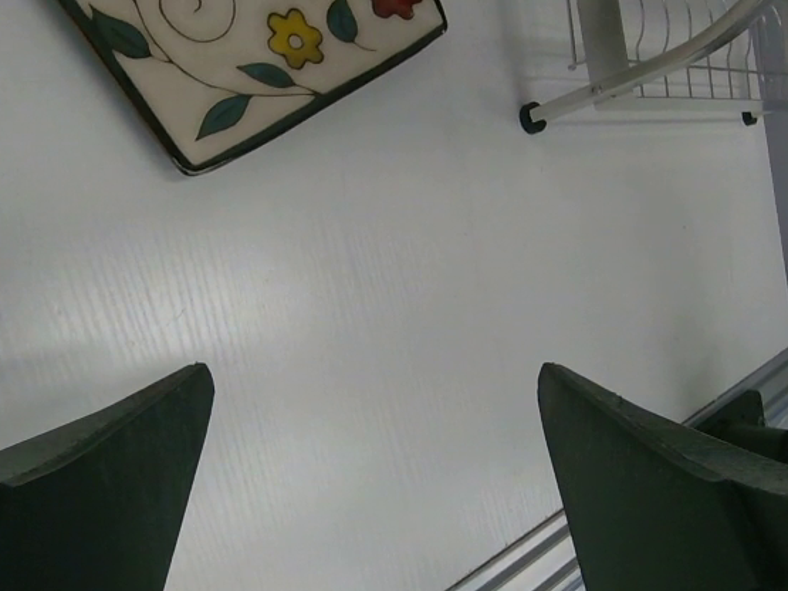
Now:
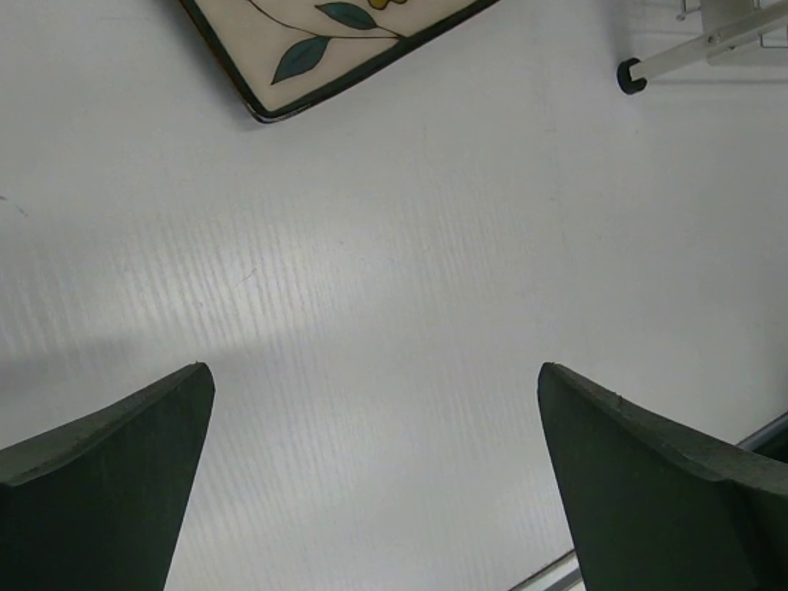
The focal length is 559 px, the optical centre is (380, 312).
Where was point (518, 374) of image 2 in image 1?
[437, 394]
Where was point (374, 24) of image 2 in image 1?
[292, 83]
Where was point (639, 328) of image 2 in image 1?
[549, 348]
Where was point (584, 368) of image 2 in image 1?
[499, 386]
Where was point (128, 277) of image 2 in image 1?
[61, 321]
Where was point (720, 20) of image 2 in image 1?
[602, 72]
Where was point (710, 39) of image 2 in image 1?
[594, 89]
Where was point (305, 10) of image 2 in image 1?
[228, 71]
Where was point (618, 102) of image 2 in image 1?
[522, 141]
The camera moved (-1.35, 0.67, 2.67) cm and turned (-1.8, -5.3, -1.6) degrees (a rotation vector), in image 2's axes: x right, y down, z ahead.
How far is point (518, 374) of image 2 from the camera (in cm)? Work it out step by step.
Same point in image 1: (437, 394)
Lens distortion: small
Corrected for the turn = (437, 394) rotated by (1.8, 5.3, 1.6) degrees = (487, 379)
Parallax in x = 487 - 518 = -31 px
Pixels from centre = 487 - 380 = 107 px
Depth = (focal length * move right - pixels from centre * move ahead) / parallax = (559 * (-1.35) - 107 * 2.67) / (-31) = (-754.65 - 285.69) / (-31) = -1040.34 / (-31) = 33.6 cm
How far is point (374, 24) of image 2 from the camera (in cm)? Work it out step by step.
Same point in image 1: (292, 83)
Lens distortion: small
Corrected for the turn = (292, 83) rotated by (1.8, 5.3, 1.6) degrees = (350, 63)
Parallax in y = 63 - 24 = 39 px
Pixels from centre = 63 - 312 = -249 px
Depth = (focal length * move down - pixels from centre * move ahead) / parallax = (559 * 0.67 - (-249) * 2.67) / 39 = (374.53 - (-664.83)) / 39 = 1039.36 / 39 = 26.7 cm
